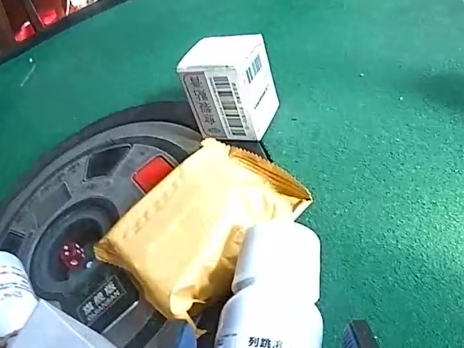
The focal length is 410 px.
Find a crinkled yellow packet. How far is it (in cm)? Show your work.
Location: (177, 241)
Edge pixels: (142, 291), (262, 158)
Size in the image = √((262 - 142)² + (291 - 158)²) = 179 px
Actual size ≈ 7.4 cm
Depth = focal length · actual size / size in the image = 410 · 7.4 / 179 = 16.9 cm
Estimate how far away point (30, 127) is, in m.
0.330
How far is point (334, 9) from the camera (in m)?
0.283
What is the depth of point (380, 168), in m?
0.182
